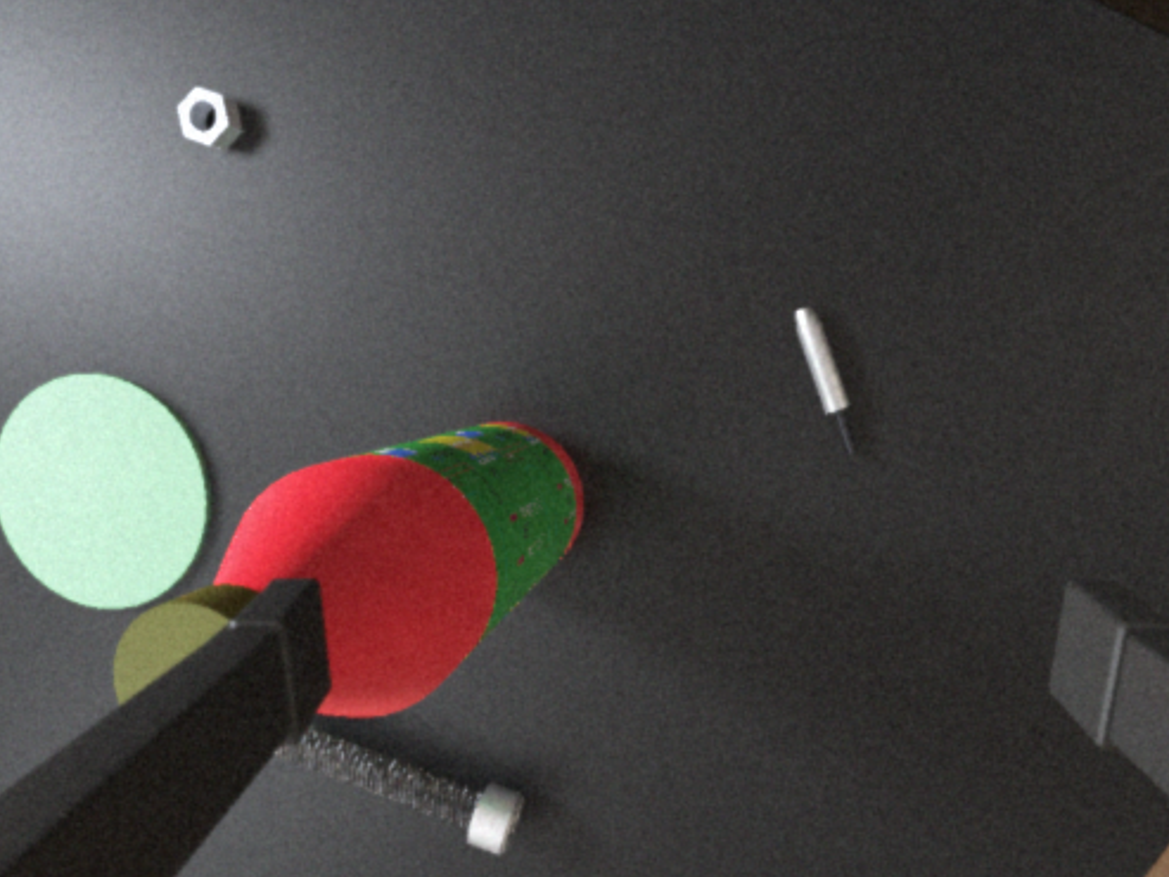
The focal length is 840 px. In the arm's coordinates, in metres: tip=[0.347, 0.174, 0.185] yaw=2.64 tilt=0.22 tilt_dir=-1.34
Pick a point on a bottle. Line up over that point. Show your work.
Bottle: pixel (387, 560)
Going straight down, the gripper lands at: (728, 466)
Offset right in the image ≈ -0.070 m
Offset up in the image ≈ -0.003 m
Image right, in the arm's axes = (cos(yaw), sin(yaw)) = (cos(2.64), sin(2.64)) = (-0.877, 0.481)
Image up, in the arm's axes = (-sin(yaw), cos(yaw)) = (-0.481, -0.877)
Move = offset right × image right + offset up × image up = -0.070 × (-0.877, 0.481) + (-0.003) × (-0.481, -0.877) = (0.063, -0.031) m
Goal = tip + move = (0.347, 0.174) + (0.063, -0.031) = (0.410, 0.143) m
Distance to move = √(0.063² + (-0.031)²) = 0.070 m
Already lined up (within 0.02 m)? 0.070 ≥ 0.02, so no
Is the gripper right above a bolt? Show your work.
Bolt: pixel (413, 788)
Going straight down, the gripper lands at: (728, 466)
Offset right in the image ≈ -0.125 m
Offset up in the image ≈ -0.135 m
Image right, in the arm's axes = (cos(yaw), sin(yaw)) = (cos(2.64), sin(2.64)) = (-0.877, 0.481)
Image up, in the arm's axes = (-sin(yaw), cos(yaw)) = (-0.481, -0.877)
Move = offset right × image right + offset up × image up = -0.125 × (-0.877, 0.481) + (-0.135) × (-0.481, -0.877) = (0.175, 0.058) m
Goal = tip + move = (0.347, 0.174) + (0.175, 0.058) = (0.522, 0.232) m
Distance to move = √(0.175² + 0.058²) = 0.184 m
Lined up (within 0.02 m)? 0.184 ≥ 0.02, so no
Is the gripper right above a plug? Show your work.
Plug: pixel (823, 373)
Going straight down, the gripper lands at: (728, 466)
Offset right in the image ≈ 0.035 m
Offset up in the image ≈ 0.036 m
Image right, in the arm's axes = (cos(yaw), sin(yaw)) = (cos(2.64), sin(2.64)) = (-0.877, 0.481)
Image up, in the arm's axes = (-sin(yaw), cos(yaw)) = (-0.481, -0.877)
Move = offset right × image right + offset up × image up = 0.035 × (-0.877, 0.481) + 0.036 × (-0.481, -0.877) = (-0.048, -0.015) m
Goal = tip + move = (0.347, 0.174) + (-0.048, -0.015) = (0.299, 0.159) m
Distance to move = √((-0.048)² + (-0.015)²) = 0.050 m
Lined up (within 0.02 m)? 0.050 ≥ 0.02, so no
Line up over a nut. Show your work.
Nut: pixel (197, 119)
Going straight down, the gripper lands at: (728, 466)
Offset right in the image ≈ -0.215 m
Offset up in the image ≈ 0.136 m
Image right, in the arm's axes = (cos(yaw), sin(yaw)) = (cos(2.64), sin(2.64)) = (-0.877, 0.481)
Image up, in the arm's axes = (-sin(yaw), cos(yaw)) = (-0.481, -0.877)
Move = offset right × image right + offset up × image up = -0.215 × (-0.877, 0.481) + 0.136 × (-0.481, -0.877) = (0.123, -0.223) m
Goal = tip + move = (0.347, 0.174) + (0.123, -0.223) = (0.470, -0.049) m
Distance to move = √(0.123² + (-0.223)²) = 0.255 m
Already lined up (within 0.02 m)? 0.255 ≥ 0.02, so no
